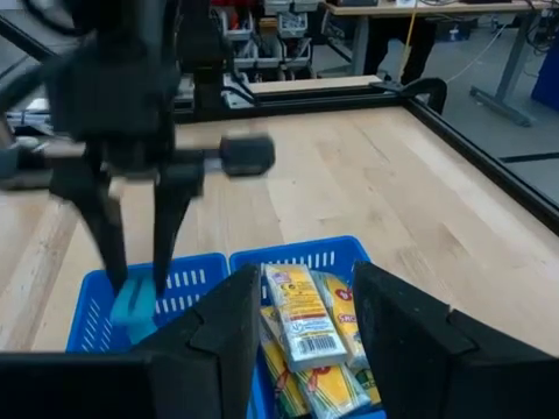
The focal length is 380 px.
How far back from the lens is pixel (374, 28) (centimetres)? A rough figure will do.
around 258 centimetres
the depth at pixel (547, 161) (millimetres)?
around 2306 millimetres
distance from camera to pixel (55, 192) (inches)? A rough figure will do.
around 9 inches
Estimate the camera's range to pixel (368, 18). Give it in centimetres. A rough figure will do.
around 241 centimetres
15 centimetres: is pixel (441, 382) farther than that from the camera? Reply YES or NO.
NO
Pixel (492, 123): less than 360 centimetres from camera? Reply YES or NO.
YES
